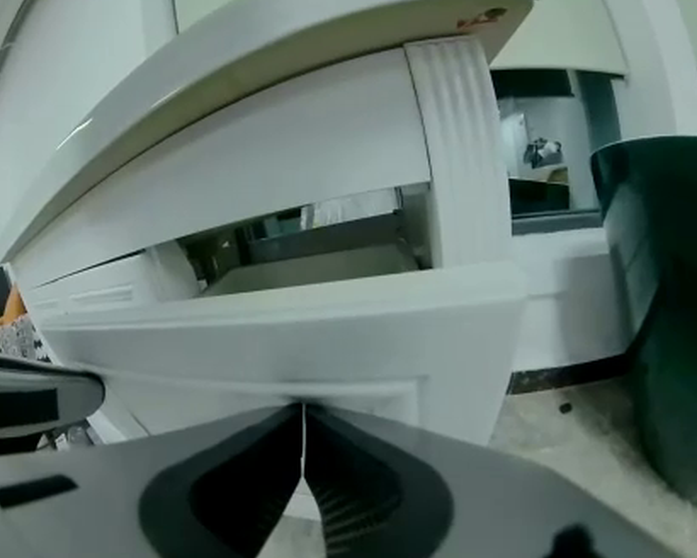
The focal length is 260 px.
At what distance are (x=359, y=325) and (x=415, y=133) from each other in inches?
5.16

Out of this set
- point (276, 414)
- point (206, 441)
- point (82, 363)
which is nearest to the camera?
point (206, 441)

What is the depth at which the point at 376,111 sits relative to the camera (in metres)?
0.149

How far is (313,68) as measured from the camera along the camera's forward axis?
0.143 m

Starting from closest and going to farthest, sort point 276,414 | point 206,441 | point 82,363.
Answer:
point 206,441, point 276,414, point 82,363

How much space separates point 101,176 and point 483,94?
1.142ft

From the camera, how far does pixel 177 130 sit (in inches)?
6.63

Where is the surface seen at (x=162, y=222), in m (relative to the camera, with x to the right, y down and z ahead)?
(-0.176, -0.056, 0.202)

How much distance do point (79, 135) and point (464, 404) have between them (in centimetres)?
35.5

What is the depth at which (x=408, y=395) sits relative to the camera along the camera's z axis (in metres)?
0.095

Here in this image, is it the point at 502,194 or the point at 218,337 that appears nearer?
the point at 218,337

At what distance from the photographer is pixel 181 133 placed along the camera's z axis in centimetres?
16.8

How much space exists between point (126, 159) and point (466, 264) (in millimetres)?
310

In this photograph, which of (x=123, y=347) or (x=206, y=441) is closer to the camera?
(x=206, y=441)

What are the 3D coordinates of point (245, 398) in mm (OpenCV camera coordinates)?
(-45, 55, 104)

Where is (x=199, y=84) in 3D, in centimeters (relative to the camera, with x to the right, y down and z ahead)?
(-9.2, -12.9, 12.5)

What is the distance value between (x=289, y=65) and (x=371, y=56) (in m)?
0.052

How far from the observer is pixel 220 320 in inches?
3.67

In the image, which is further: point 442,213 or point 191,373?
point 442,213

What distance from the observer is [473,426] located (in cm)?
10.3

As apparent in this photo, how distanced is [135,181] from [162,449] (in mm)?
253

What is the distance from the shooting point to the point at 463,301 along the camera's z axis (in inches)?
3.19

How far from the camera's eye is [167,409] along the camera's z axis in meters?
0.114
